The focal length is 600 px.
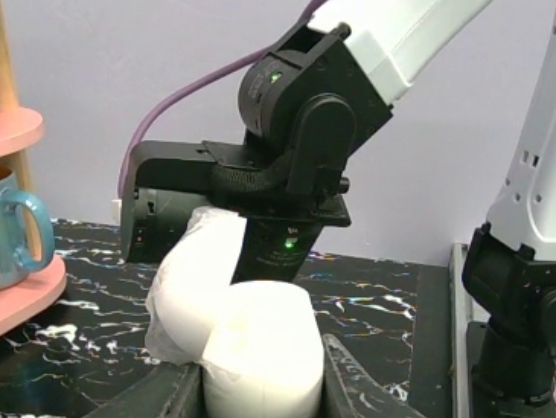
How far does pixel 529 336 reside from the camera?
1.517ft

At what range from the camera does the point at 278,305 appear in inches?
4.91

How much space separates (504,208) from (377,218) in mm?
357

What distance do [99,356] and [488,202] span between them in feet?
1.686

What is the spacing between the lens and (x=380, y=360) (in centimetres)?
56.3

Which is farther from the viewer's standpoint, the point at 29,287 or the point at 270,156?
the point at 29,287

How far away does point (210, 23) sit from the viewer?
764 mm

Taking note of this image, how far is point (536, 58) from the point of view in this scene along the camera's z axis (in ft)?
2.308

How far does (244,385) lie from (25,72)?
2.789 ft

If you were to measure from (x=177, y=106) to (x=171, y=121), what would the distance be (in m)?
0.024

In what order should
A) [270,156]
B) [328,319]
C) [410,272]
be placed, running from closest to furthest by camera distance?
1. [270,156]
2. [328,319]
3. [410,272]

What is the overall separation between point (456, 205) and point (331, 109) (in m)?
0.508

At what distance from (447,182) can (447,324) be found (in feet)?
0.711

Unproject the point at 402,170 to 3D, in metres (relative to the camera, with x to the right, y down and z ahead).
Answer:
(0.162, -0.049, 0.781)

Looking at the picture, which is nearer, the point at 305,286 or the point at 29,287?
the point at 29,287

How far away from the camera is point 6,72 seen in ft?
2.012

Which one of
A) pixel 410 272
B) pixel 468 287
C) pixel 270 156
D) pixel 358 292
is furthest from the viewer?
pixel 410 272

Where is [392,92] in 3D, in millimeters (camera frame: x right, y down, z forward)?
(63, -64, 339)

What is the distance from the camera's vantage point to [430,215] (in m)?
0.794

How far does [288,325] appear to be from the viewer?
11.9 centimetres

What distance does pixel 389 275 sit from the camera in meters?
0.727

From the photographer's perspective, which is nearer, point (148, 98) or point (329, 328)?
point (329, 328)

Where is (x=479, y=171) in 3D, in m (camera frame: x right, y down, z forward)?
(0.253, -0.046, 0.760)
